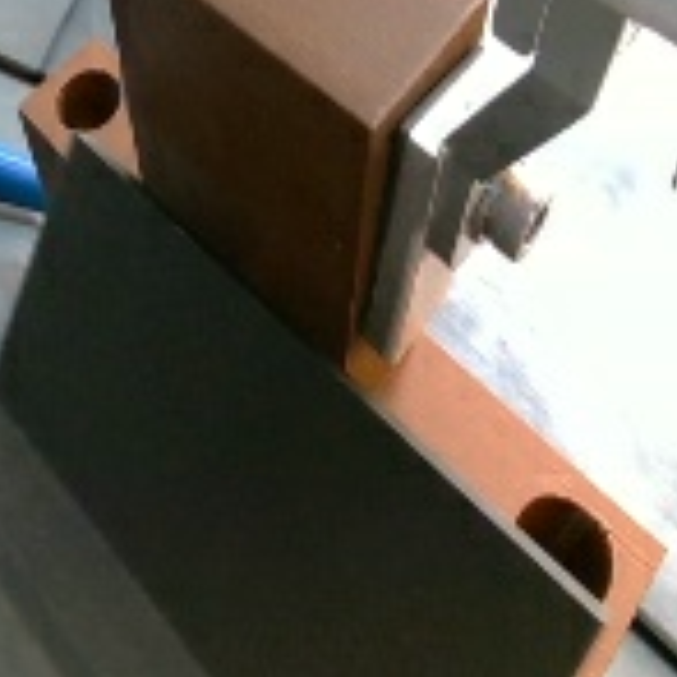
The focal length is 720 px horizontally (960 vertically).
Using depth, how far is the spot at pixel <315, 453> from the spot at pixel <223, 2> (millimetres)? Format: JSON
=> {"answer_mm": 58}
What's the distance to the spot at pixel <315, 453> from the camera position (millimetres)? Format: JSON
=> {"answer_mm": 123}
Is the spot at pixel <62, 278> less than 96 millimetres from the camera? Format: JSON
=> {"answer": false}
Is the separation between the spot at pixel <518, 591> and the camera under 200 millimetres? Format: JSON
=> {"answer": true}
